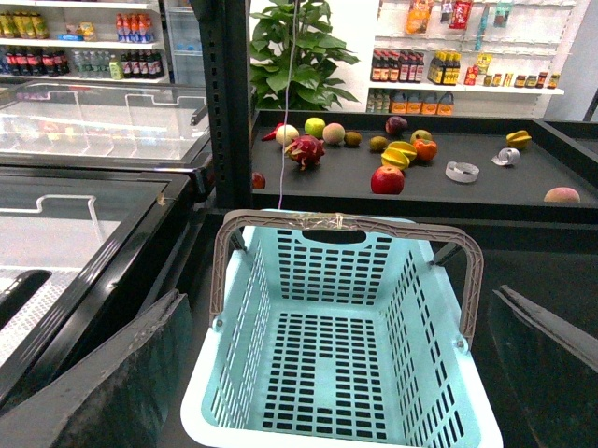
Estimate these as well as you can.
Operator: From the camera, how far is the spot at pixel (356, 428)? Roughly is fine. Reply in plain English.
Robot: The camera is 52 cm from the spot at pixel (356, 428).
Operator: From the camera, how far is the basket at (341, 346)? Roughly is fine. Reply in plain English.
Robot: The camera is 65 cm from the basket at (341, 346).
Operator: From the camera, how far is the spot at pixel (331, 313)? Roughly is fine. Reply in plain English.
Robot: The camera is 71 cm from the spot at pixel (331, 313).
